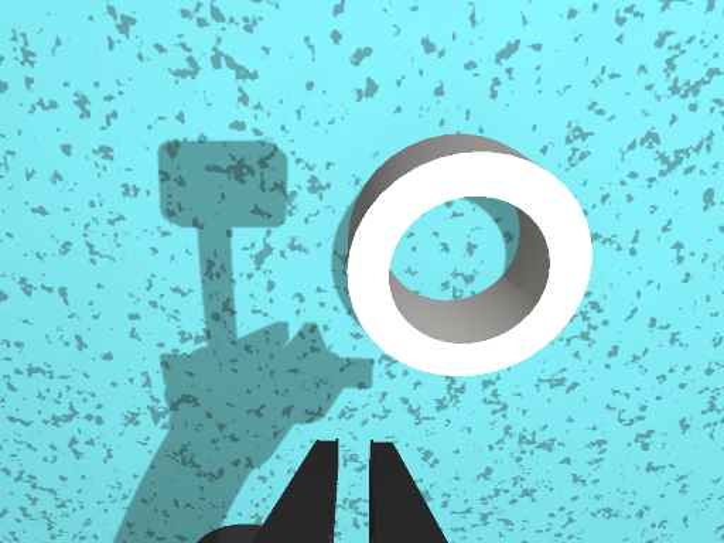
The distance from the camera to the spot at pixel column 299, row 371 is 323 mm.
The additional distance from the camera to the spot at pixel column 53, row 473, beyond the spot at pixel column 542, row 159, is 80 mm.
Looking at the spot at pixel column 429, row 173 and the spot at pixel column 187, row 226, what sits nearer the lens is the spot at pixel column 429, row 173.
